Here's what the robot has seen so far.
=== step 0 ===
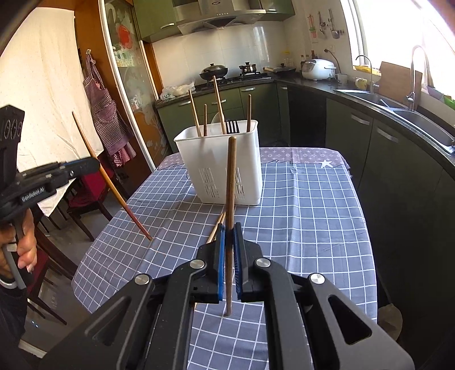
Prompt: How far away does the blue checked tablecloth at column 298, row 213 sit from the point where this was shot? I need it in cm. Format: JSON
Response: {"answer_cm": 30.6}

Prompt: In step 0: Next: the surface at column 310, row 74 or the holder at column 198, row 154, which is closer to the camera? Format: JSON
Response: {"answer": "holder at column 198, row 154"}

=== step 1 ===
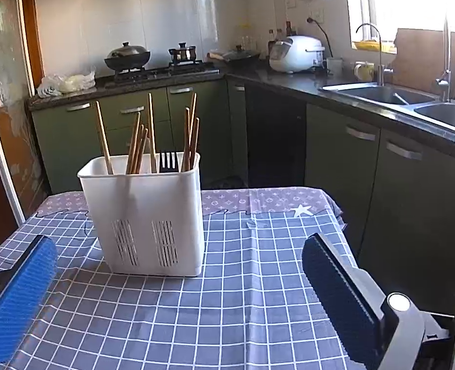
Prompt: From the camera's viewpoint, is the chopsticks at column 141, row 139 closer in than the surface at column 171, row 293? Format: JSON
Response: {"answer": true}

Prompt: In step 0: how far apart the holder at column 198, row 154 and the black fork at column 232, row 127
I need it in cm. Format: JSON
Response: {"answer_cm": 7.8}

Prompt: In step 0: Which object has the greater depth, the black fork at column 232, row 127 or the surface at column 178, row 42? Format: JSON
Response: {"answer": "surface at column 178, row 42"}

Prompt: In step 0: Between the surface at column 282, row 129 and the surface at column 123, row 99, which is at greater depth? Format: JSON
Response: {"answer": "surface at column 282, row 129"}

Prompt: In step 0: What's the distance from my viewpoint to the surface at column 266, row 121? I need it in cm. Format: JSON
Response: {"answer_cm": 179.4}

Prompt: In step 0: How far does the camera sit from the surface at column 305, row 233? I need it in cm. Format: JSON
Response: {"answer_cm": 26.9}

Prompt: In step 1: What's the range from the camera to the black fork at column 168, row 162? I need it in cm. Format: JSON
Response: {"answer_cm": 37.6}

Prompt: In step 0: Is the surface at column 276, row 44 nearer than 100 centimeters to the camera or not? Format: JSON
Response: {"answer": false}

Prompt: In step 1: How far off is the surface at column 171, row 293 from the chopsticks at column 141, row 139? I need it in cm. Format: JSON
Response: {"answer_cm": 19.6}

